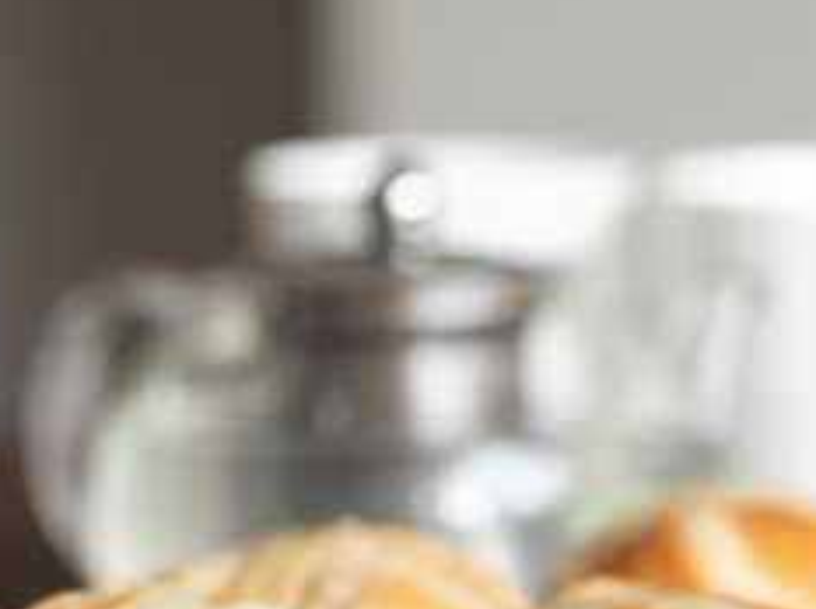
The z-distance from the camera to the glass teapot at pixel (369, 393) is 82.1cm.
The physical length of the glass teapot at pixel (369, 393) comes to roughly 15.2cm.
